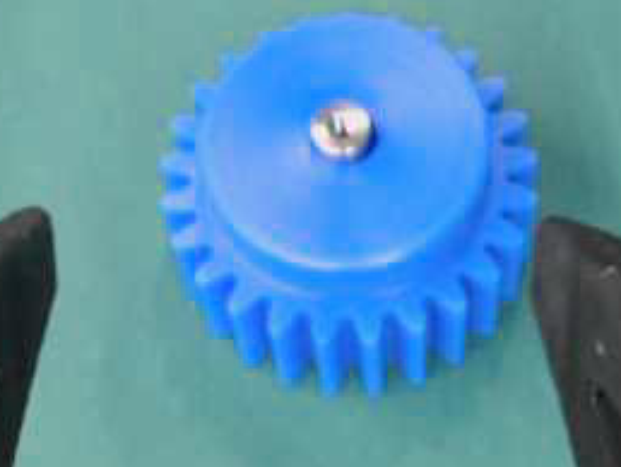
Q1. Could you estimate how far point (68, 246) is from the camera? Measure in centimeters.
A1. Maybe 35.7 centimeters.

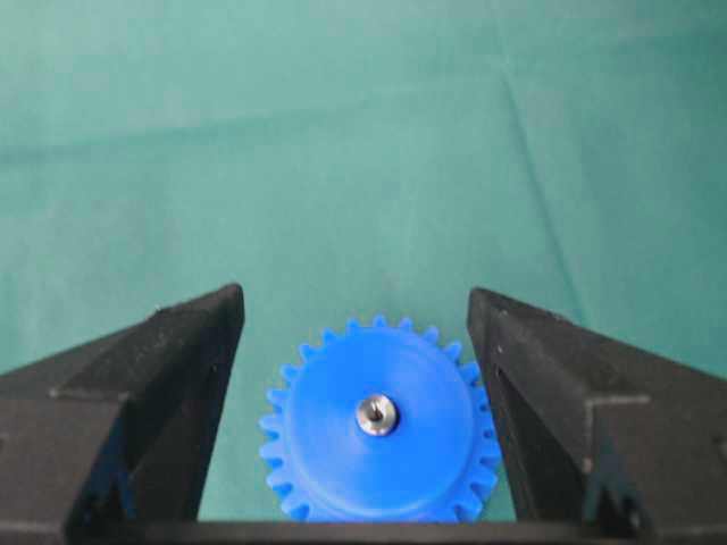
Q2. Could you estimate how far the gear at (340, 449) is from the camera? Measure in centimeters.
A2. Maybe 22.2 centimeters.

